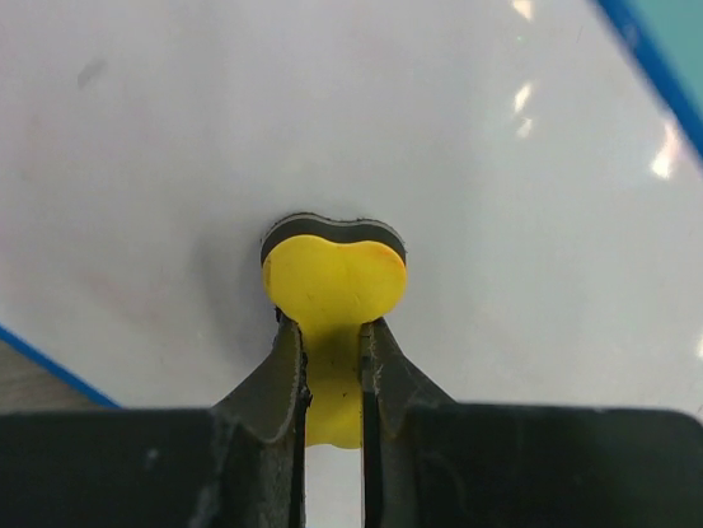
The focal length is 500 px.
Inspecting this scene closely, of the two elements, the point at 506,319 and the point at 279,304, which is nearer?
the point at 279,304

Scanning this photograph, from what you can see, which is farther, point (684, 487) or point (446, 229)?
point (446, 229)

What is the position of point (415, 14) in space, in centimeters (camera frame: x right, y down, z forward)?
(1.6, -6.3, 12.5)

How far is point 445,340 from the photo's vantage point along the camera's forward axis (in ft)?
0.546

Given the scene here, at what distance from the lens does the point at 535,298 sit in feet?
0.532

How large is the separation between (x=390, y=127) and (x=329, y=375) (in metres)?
0.068

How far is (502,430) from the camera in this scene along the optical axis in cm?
3.4

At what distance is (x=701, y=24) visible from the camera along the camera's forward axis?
0.438 meters

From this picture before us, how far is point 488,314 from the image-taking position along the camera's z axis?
0.534ft

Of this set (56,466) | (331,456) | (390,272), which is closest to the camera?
(56,466)

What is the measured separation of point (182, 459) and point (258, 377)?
6.7 centimetres

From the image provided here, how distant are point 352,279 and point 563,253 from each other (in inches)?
2.94

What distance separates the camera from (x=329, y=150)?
0.138 metres

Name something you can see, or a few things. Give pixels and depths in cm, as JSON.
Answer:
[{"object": "yellow eraser", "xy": [333, 276], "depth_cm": 12.5}]

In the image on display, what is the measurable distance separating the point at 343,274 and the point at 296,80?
0.052 meters

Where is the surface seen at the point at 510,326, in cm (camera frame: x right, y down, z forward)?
(5.3, 2.1, 16.5)

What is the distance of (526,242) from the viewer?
6.04 inches

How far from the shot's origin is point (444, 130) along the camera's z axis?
0.136 m
